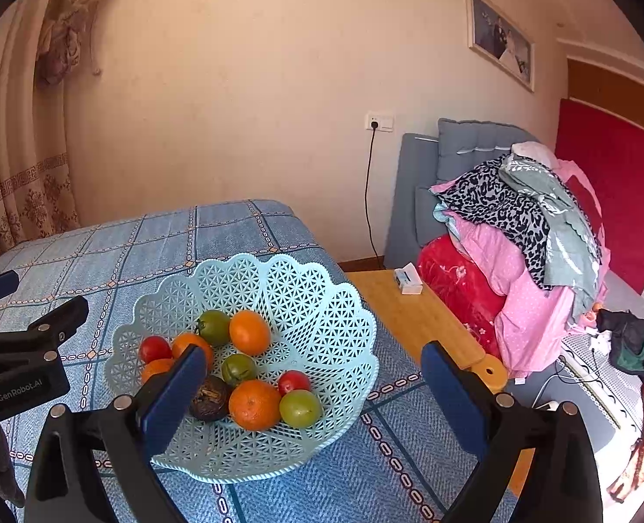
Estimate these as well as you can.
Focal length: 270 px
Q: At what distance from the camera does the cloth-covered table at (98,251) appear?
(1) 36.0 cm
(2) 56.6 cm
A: (1)
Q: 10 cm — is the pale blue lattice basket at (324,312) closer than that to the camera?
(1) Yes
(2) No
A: (2)
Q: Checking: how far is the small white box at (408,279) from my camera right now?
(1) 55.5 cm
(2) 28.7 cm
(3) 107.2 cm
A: (3)
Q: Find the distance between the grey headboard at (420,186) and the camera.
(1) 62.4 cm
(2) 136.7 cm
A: (2)
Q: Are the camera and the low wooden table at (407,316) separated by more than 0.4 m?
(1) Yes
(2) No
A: (1)
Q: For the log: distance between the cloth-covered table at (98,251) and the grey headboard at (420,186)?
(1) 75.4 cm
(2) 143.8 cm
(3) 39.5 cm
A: (2)
